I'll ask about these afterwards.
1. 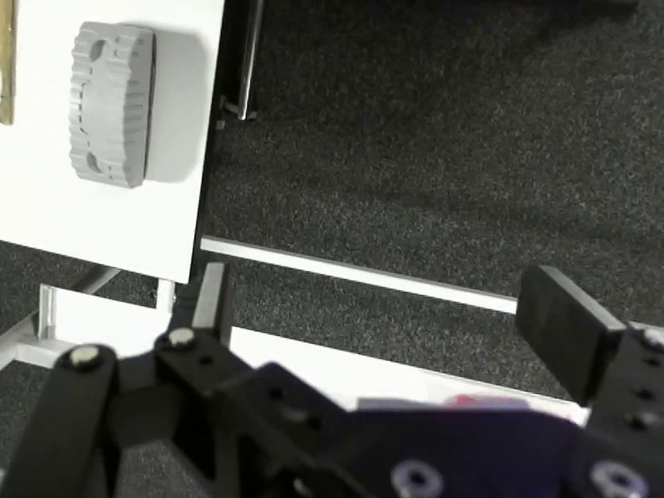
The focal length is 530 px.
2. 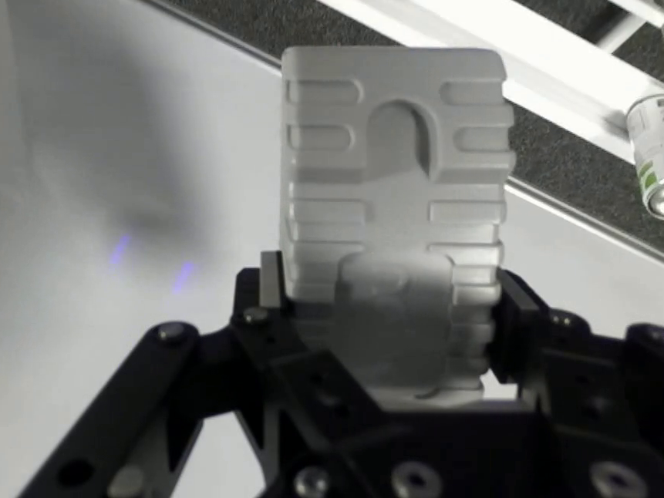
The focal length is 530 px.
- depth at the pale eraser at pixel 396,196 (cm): 13.4
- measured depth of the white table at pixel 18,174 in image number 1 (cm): 52.7
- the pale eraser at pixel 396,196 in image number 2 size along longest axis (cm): 9.4
